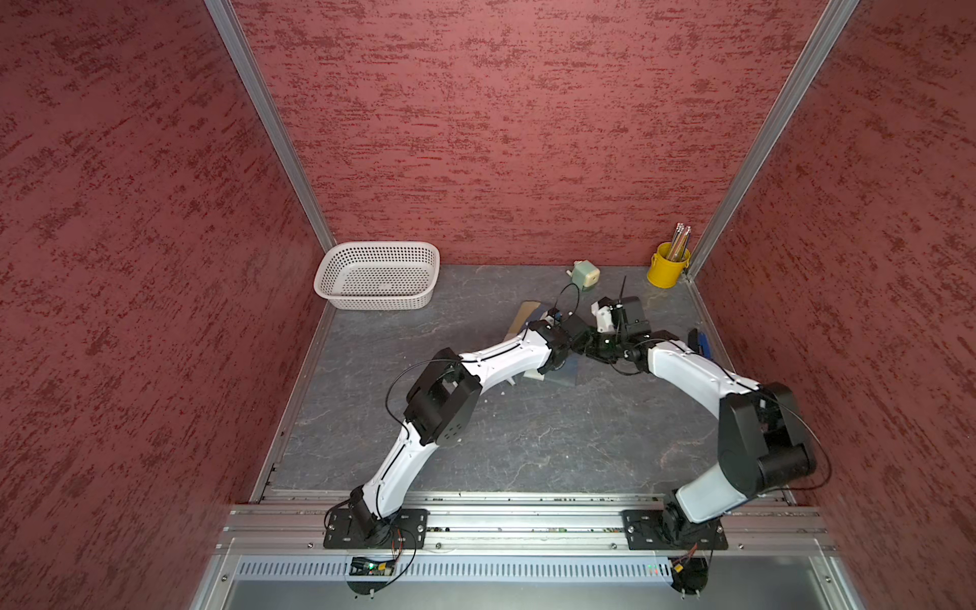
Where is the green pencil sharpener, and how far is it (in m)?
(584, 275), 1.126 m
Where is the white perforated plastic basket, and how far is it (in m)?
(396, 273), 1.211 m
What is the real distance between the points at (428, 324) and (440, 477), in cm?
43.0
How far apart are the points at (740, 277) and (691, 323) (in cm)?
18.1
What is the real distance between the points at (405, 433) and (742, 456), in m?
0.477
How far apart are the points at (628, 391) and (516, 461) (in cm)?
34.9
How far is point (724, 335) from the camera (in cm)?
111.5
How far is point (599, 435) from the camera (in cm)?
88.7
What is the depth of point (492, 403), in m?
0.928
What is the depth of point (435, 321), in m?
1.096
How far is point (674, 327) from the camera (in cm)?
109.6
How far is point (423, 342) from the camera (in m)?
1.047
